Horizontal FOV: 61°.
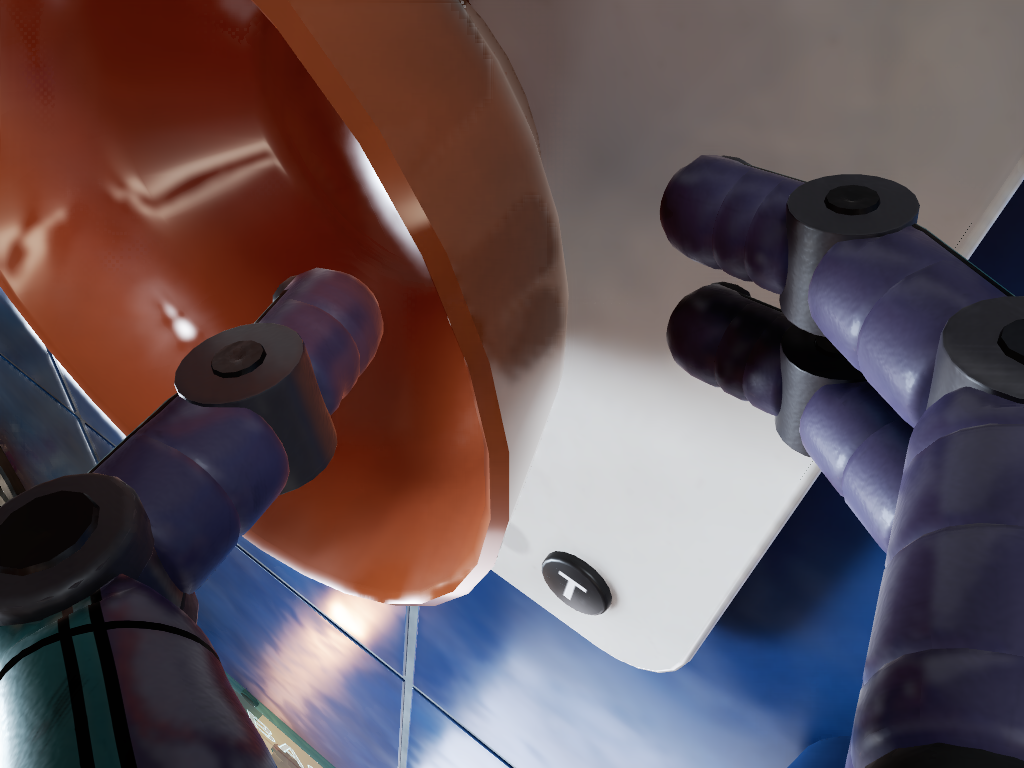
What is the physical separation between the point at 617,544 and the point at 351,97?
0.129m

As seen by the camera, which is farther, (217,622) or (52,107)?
(217,622)

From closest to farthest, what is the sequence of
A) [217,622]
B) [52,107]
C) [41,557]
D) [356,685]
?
[41,557]
[52,107]
[356,685]
[217,622]

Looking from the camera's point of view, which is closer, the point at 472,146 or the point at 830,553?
the point at 472,146

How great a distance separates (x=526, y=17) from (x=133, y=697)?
3.85 inches

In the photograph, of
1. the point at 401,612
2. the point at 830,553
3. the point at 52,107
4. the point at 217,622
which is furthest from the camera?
the point at 217,622

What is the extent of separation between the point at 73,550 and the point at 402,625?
0.956 ft

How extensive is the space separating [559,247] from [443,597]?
0.168 feet

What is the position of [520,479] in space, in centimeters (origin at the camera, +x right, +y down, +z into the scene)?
(0.1, 1.1, 10.0)

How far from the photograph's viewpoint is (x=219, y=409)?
0.076m

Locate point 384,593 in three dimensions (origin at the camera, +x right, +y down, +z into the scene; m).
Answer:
(-0.020, 0.032, 0.135)

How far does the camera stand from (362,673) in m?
0.415

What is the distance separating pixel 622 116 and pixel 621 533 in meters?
0.090

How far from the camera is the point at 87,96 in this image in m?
0.150

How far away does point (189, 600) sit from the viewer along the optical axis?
2.87 inches

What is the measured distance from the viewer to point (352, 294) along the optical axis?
0.297 feet

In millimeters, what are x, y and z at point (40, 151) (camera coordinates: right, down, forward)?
(-82, -40, 151)

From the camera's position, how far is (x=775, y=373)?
3.38 inches

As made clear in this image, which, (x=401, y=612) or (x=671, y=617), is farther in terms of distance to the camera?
(x=401, y=612)

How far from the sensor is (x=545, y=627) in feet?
0.877

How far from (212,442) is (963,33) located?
0.271 ft

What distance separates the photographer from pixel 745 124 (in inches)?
4.26

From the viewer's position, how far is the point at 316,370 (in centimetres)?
8.4
